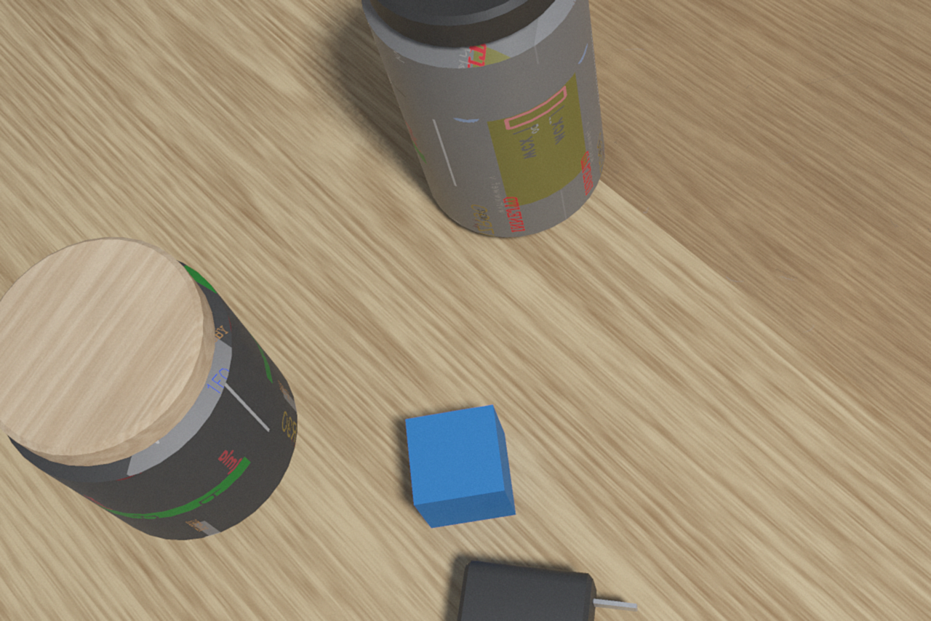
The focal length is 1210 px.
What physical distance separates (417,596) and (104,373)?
14.2 cm

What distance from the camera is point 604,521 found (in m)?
0.44

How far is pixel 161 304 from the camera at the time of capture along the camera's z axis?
0.39 meters

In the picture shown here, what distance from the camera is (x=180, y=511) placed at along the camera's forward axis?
430 millimetres

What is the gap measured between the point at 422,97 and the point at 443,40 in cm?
3.5

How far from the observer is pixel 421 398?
0.48 meters

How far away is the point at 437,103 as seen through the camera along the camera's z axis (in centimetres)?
41.2

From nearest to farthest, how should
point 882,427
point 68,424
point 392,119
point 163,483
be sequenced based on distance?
point 68,424 → point 163,483 → point 882,427 → point 392,119

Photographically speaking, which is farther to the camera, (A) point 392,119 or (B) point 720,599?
(A) point 392,119

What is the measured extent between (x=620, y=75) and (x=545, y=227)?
0.09m

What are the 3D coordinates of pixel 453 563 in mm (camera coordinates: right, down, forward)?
(-4, 93, 446)

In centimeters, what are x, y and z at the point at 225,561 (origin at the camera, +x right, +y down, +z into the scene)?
(-9.2, 9.6, 46.1)

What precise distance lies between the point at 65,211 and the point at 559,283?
22.7 centimetres

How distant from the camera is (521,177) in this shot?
1.479 ft

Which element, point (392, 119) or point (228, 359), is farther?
point (392, 119)

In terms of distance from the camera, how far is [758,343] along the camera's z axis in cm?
46.2

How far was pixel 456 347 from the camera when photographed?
48.2 centimetres
